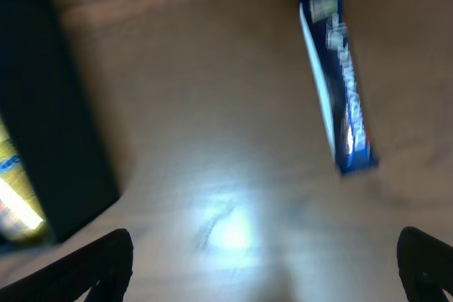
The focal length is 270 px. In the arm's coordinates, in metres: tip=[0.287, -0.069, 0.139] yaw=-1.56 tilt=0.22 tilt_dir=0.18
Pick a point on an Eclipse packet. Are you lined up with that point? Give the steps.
Eclipse packet: at (350, 162)
Where the gripper would land: (268, 154)
Offset right in the image ≈ 0.066 m
Offset up in the image ≈ -0.001 m
Image right, in the arm's axes = (cos(yaw), sin(yaw)) = (cos(-1.56), sin(-1.56)) = (0.011, -1.000)
Image up, in the arm's axes = (-sin(yaw), cos(yaw)) = (1.000, 0.011)
Move = offset right × image right + offset up × image up = 0.066 × (0.011, -1.000) + (-0.001) × (1.000, 0.011) = (0.000, -0.066) m
Goal = tip + move = (0.287, -0.069) + (0.000, -0.066) = (0.287, -0.135) m
Distance to move = √(0.000² + (-0.066)²) = 0.066 m
Lined up (within 0.02 m)? 0.066 ≥ 0.02, so no
